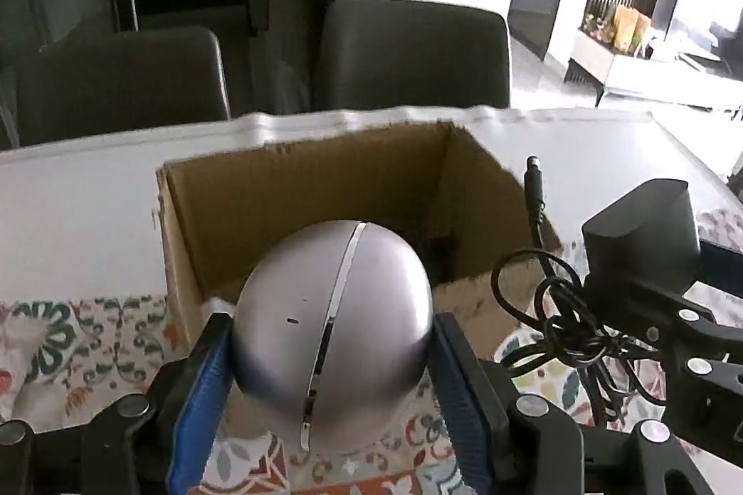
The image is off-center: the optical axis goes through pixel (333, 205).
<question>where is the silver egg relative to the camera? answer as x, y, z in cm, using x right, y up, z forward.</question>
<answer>(0.1, -2.4, 10.0)</answer>
